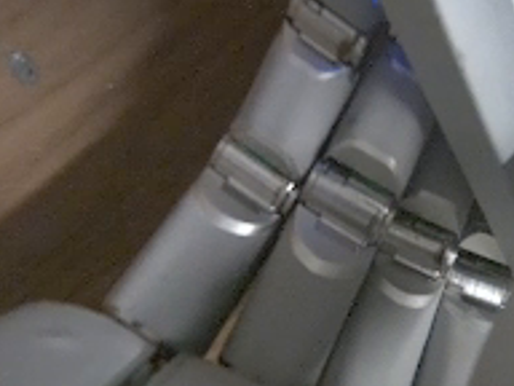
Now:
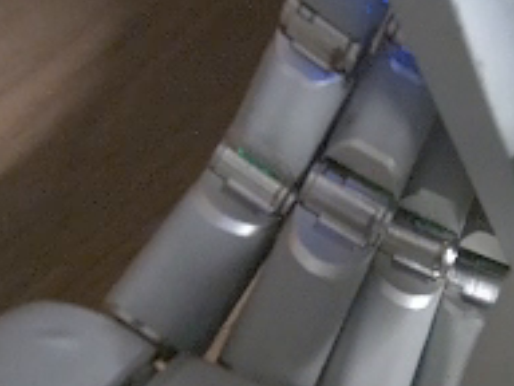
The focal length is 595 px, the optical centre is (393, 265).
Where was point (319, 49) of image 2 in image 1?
moved
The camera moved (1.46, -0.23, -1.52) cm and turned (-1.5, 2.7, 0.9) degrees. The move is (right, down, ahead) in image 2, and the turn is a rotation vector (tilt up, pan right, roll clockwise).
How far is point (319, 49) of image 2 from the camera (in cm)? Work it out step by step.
In image 1: it moved, so can't triangulate
Depth by eye ≈ 10.1 cm
